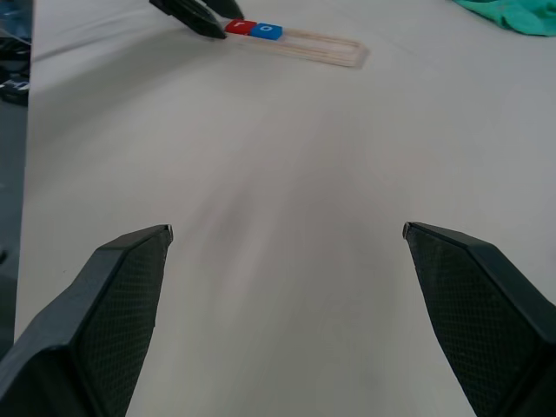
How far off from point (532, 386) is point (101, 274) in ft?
0.258

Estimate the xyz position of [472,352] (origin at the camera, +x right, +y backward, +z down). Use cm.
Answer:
(4.1, -7.0, 3.0)

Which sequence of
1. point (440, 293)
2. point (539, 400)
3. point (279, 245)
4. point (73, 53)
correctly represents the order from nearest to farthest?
1. point (539, 400)
2. point (440, 293)
3. point (279, 245)
4. point (73, 53)

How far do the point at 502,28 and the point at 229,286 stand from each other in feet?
1.585

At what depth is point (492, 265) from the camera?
6.8 cm

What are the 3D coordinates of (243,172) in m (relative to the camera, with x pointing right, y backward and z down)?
(-0.021, -0.243, -0.025)

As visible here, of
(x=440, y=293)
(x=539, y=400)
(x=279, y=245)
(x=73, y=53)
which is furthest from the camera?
(x=73, y=53)

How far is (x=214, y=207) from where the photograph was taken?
220 millimetres

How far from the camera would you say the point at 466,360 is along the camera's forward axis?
0.072 meters

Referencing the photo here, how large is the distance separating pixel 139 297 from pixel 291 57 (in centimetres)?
34.1

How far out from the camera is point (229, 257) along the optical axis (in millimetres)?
194

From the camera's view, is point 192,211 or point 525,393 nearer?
point 525,393

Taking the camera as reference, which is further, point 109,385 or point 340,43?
point 340,43

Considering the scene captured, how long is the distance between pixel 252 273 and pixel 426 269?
0.362 feet

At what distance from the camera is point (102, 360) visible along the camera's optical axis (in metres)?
0.061

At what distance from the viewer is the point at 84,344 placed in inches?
2.21

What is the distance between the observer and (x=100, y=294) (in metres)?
0.061

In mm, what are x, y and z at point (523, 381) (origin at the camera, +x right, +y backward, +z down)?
(42, -58, 29)

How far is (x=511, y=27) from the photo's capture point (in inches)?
17.04

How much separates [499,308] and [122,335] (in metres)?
0.072

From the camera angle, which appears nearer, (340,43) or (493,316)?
(493,316)

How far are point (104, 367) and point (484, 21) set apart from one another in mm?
560

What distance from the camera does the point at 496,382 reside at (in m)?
0.063
